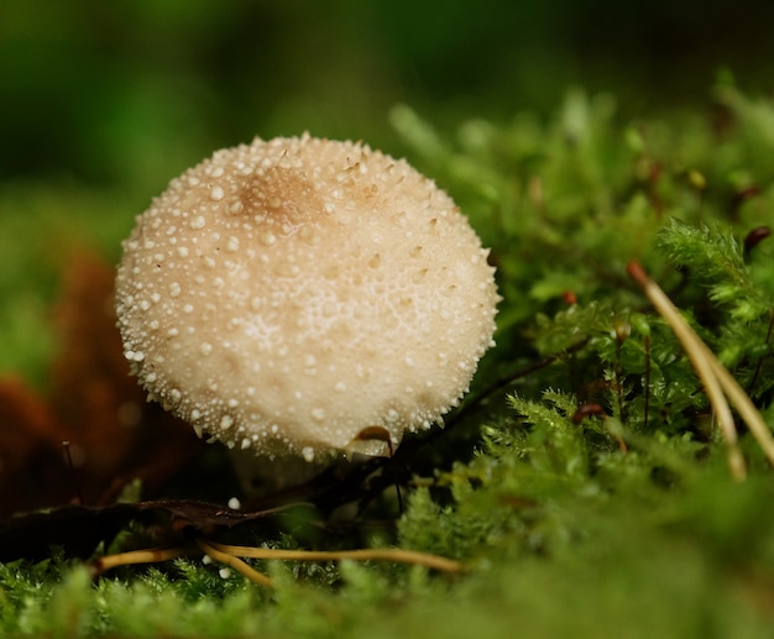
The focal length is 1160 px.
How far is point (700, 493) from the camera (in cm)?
9.5
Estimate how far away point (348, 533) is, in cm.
12.7
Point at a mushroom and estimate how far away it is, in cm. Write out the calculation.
Pixel: (306, 298)
Edges: (116, 291), (495, 309)
Apparent span = sqrt((495 - 116)^2 + (309 - 291)^2) = 379 px
Physical span ≈ 3.8 cm
Depth = focal length * physical span / apparent span = 1160 * 3.8 / 379 = 11.6 cm
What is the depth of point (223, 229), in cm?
11.9
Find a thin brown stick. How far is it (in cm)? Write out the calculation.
Pixel: (346, 554)
Edges: (213, 546), (463, 566)
Apparent span = sqrt((463 - 213)^2 + (566 - 546)^2) = 251 px
Physical span ≈ 2.4 cm
Depth = focal length * physical span / apparent span = 1160 * 2.4 / 251 = 11.1 cm
